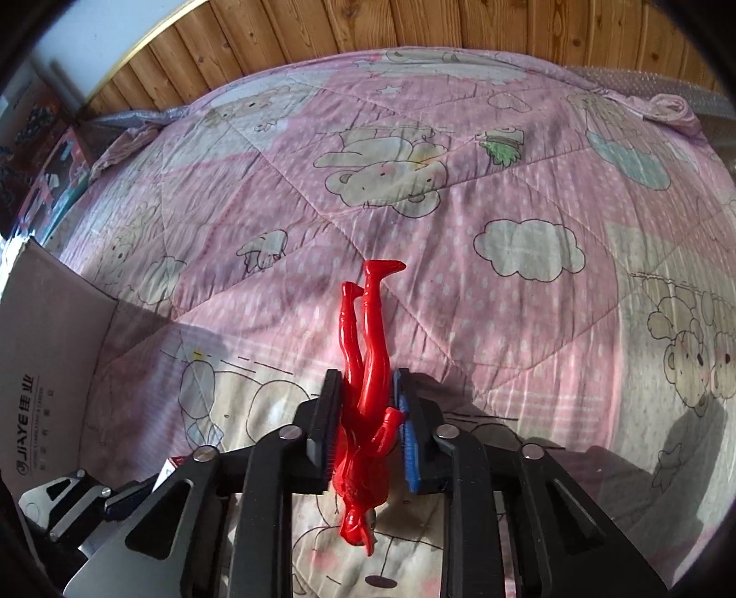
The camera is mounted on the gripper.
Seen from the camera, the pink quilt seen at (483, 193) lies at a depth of 158 millimeters.
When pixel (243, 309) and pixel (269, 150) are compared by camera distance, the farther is pixel (269, 150).
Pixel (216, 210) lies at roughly 207 millimeters from the camera.
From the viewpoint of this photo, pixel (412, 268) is 146 millimeters away.
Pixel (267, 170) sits 214 millimeters from the camera.
